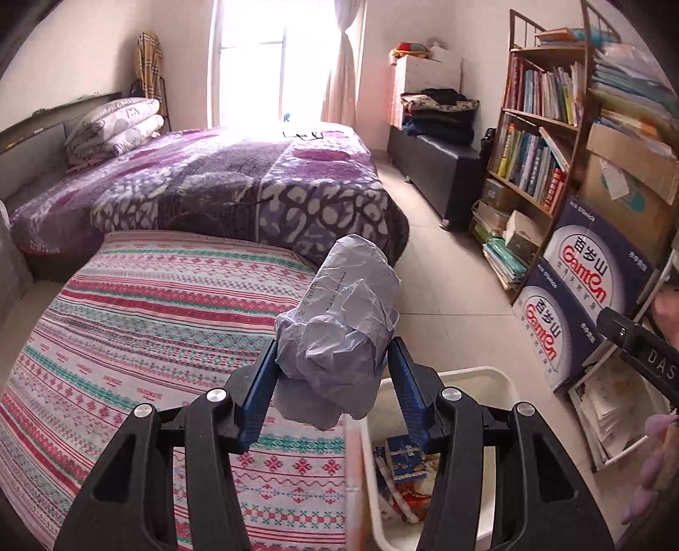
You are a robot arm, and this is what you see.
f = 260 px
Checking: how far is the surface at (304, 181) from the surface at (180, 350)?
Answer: They're about 0.421 m apart.
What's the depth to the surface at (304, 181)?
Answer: Estimated at 0.543 m.
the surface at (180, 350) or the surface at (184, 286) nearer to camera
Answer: The surface at (180, 350) is in front.
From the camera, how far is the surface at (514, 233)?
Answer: 0.745 m or so.
